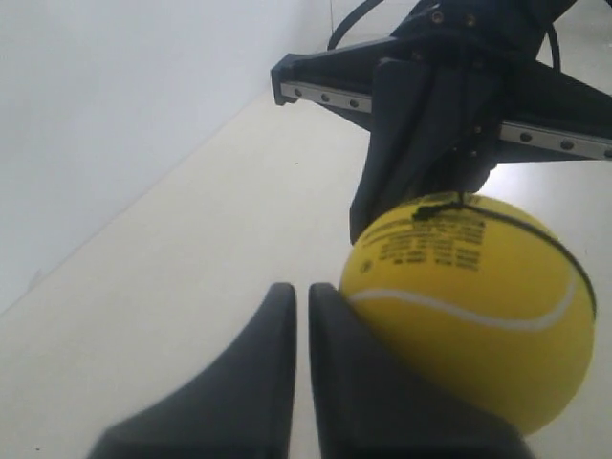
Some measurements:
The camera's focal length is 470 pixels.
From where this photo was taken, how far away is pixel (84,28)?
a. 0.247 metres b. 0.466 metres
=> b
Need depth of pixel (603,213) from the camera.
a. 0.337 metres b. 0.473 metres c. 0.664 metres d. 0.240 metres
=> b
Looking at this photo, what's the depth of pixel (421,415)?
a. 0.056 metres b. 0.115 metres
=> a
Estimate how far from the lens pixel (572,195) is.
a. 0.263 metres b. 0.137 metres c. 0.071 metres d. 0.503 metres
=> d
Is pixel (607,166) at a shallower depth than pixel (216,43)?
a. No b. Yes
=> b
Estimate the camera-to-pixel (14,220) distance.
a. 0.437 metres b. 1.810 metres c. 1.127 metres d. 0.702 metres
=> a
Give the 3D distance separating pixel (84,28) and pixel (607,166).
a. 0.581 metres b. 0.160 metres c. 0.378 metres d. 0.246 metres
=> a
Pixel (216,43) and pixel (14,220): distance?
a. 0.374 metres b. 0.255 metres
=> a
